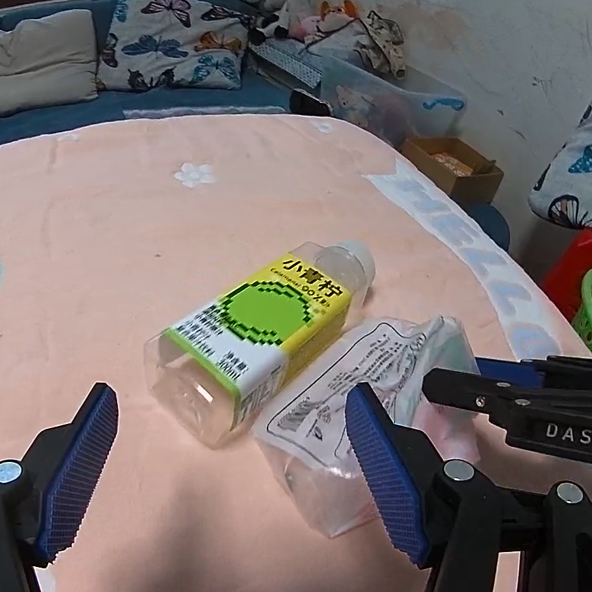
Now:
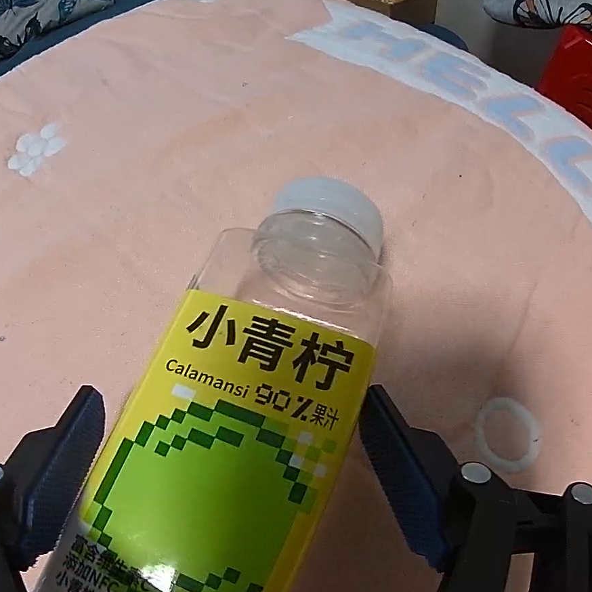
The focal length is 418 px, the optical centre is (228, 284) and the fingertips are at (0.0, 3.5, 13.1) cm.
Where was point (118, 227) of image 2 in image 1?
[240, 231]
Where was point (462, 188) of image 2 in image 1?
[426, 280]
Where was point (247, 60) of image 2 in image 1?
[335, 179]
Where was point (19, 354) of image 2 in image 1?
[168, 266]
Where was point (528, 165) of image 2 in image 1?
[474, 288]
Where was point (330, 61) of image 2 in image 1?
[382, 197]
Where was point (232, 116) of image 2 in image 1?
[316, 204]
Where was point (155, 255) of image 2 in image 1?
[257, 250]
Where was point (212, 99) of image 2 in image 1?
[308, 191]
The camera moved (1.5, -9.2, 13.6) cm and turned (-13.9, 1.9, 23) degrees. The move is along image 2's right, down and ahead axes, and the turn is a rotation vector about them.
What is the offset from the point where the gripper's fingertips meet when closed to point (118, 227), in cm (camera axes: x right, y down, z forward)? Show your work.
Match in image 1: (240, 231)
Lens distortion: small
With the camera's turn undone = (240, 231) rotated by (13.9, -1.9, -23) degrees = (183, 128)
Shift in y = 128 - 227 = -99 px
Pixels from centre = 128 - 284 = -156 px
Depth = (focal length · move down - pixels from centre · move ahead) / shift = (418 · (-9.2) - (-156) · 13.6) / (-99) = (-3845.6 - (-2121.6)) / (-99) = -1724 / (-99) = 17.4 cm
Right of the camera = (x - centre x) · depth / focal length = (118 - 228) · 17.4 / 418 = -4.6 cm
Down from the camera = (y - centre y) · depth / focal length = (227 - 284) · 17.4 / 418 = -2.4 cm
From the fingertips = (right, down, depth) - fingertips = (-4.6, -2.4, 17.4) - (0.0, 3.5, 13.1) = (-4.6, -5.9, 4.3) cm
Is that point where the fingertips would close? no
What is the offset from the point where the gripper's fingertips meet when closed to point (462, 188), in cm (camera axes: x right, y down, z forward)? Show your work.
Match in image 1: (426, 280)
Lens distortion: large, but it has little effect on this depth
With the camera's turn undone = (426, 280) rotated by (13.9, -1.9, -23) degrees = (381, 101)
Shift in y = 101 - 188 = -87 px
Pixels from centre = 101 - 284 = -183 px
Depth = (focal length · move down - pixels from centre · move ahead) / shift = (418 · (-9.2) - (-183) · 13.6) / (-87) = (-3845.6 - (-2488.8)) / (-87) = -1356.8 / (-87) = 15.6 cm
Right of the camera ≈ 10.0 cm
Down from the camera ≈ -4.1 cm
From the fingertips = (right, down, depth) - fingertips = (10.0, -4.1, 15.6) - (0.0, 3.5, 13.1) = (10.0, -7.6, 2.5) cm
Is that point where the fingertips would close? no
